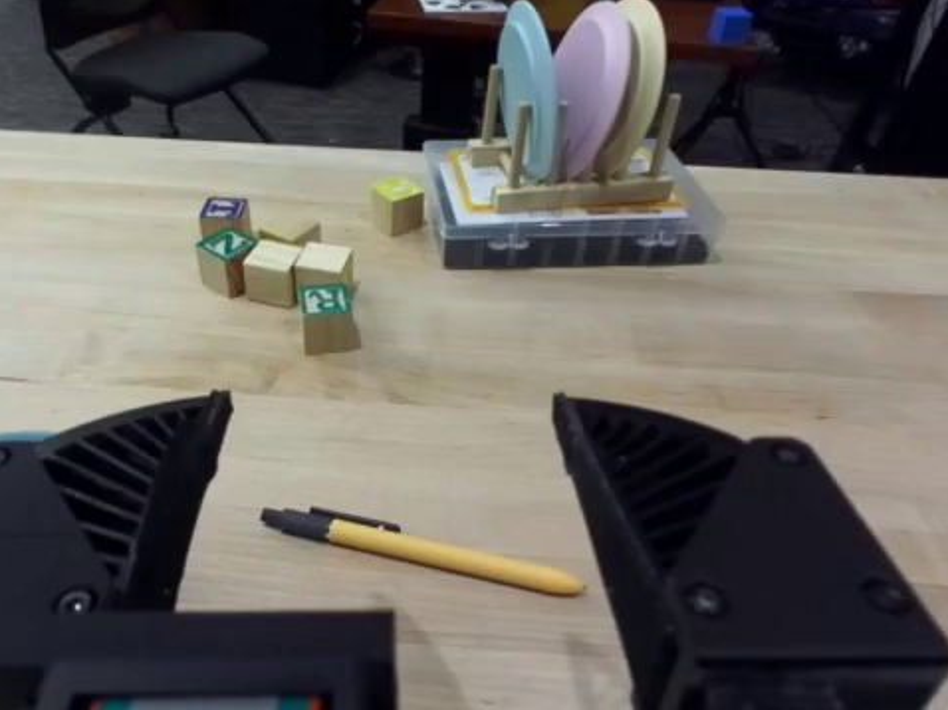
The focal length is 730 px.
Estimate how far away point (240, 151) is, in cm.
64.3
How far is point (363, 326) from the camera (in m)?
0.46
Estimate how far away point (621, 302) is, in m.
0.48
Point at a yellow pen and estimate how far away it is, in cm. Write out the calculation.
Location: (322, 524)
Edges: (262, 511), (581, 583)
Span in the image = √((581 - 262)² + (583 - 511)²) = 327 px
Actual span ≈ 14.7 cm
Depth = focal length · actual span / span in the image = 730 · 14.7 / 327 = 32.8 cm
